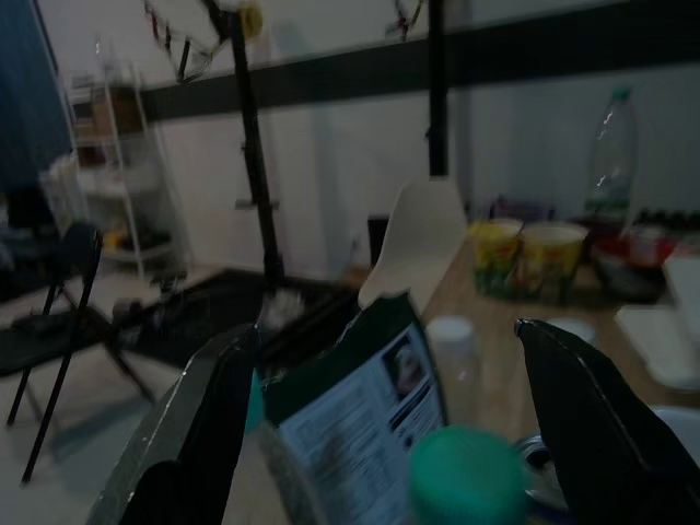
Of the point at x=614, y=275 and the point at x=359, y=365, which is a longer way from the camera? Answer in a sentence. Of the pair the point at x=614, y=275 and the point at x=359, y=365, the one farther out is the point at x=614, y=275.
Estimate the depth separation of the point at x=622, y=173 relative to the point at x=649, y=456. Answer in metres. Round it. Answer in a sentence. Relative to the point at x=649, y=456, the point at x=622, y=173 is further back by 0.70 metres.
